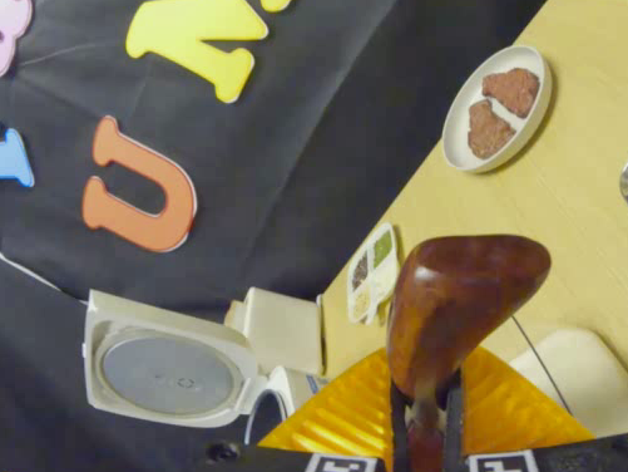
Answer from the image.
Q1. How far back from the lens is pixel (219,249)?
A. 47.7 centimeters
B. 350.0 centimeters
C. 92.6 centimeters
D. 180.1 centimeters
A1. C. 92.6 centimeters

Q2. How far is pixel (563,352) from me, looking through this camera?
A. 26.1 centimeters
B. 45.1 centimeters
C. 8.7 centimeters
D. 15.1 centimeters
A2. A. 26.1 centimeters

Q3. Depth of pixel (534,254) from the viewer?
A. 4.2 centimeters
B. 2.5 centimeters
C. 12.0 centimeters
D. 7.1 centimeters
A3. D. 7.1 centimeters

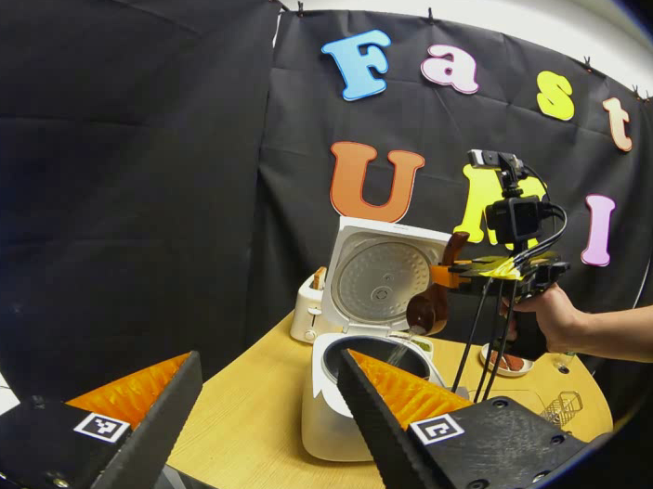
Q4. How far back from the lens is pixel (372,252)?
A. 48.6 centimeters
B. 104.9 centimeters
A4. A. 48.6 centimeters

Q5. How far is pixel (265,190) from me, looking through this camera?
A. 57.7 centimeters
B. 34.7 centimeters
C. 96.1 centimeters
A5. C. 96.1 centimeters

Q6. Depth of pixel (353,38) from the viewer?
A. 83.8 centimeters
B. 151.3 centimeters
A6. A. 83.8 centimeters

